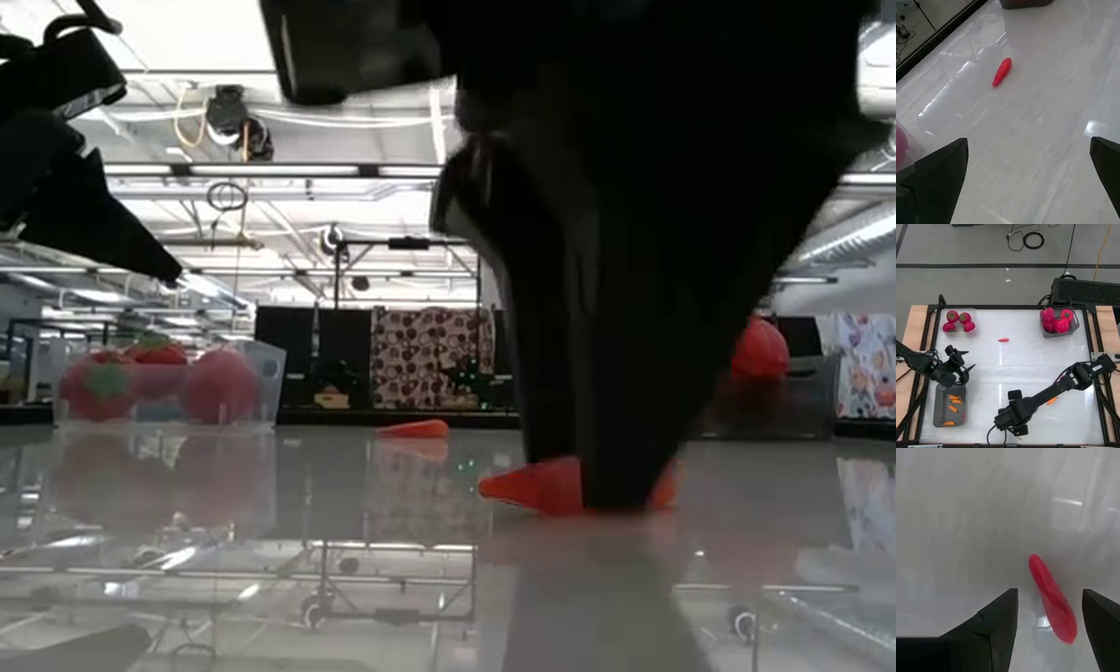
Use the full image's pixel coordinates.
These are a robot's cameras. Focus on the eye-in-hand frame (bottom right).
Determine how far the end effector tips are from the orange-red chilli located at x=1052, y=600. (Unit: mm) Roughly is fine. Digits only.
5
